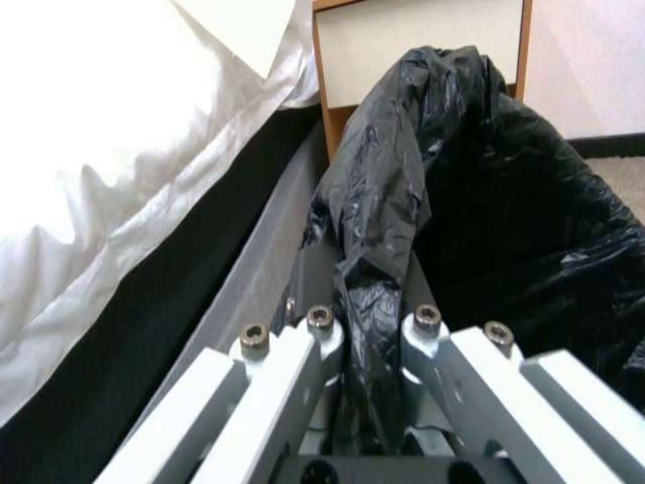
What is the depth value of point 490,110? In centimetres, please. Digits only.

16.2

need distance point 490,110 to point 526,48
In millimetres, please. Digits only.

536

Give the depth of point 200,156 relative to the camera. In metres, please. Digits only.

0.395

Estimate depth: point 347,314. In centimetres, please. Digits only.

9.6

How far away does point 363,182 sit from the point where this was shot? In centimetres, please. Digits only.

11.4

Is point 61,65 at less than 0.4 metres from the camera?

yes

